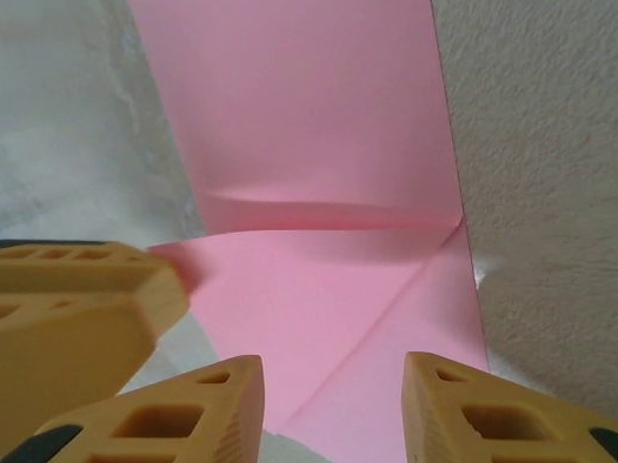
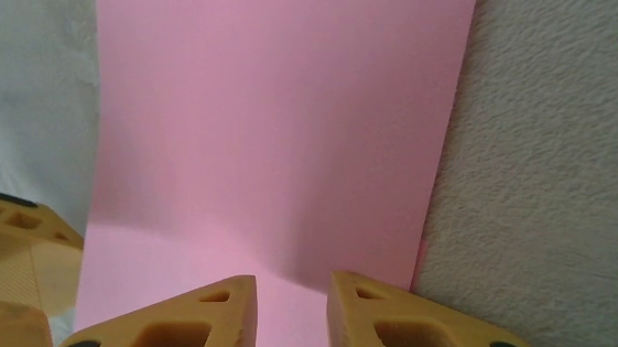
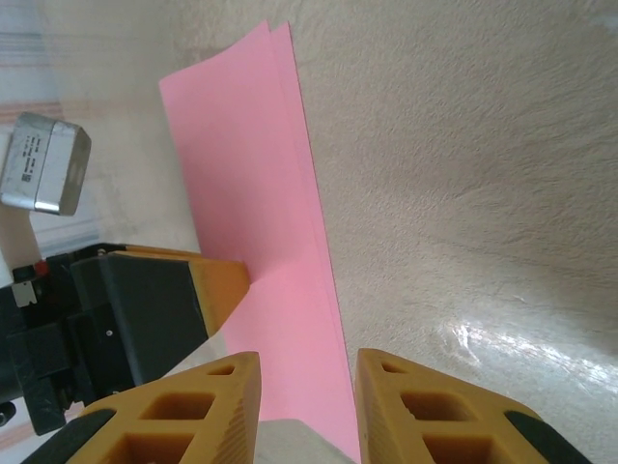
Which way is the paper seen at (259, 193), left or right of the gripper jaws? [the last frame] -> left
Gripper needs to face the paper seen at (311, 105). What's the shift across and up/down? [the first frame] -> 0.6 cm left, 4.6 cm up
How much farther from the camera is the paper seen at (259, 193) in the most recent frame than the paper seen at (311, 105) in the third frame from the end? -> 8.2 cm
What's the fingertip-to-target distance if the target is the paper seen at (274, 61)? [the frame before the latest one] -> 4.9 cm
